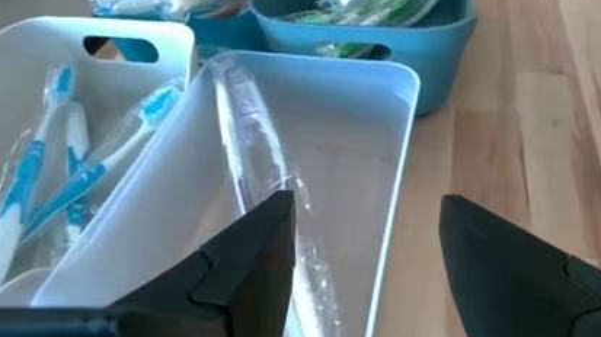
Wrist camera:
Prompt: Side of the toothbrush at 152,109 with respect to the end effector: left or right?
Response: left

Prompt: How far forward must the end effector still travel before its fingertips draw level with the toothbrush at 152,109? I need it in millimeters. Number only.
Response: 171

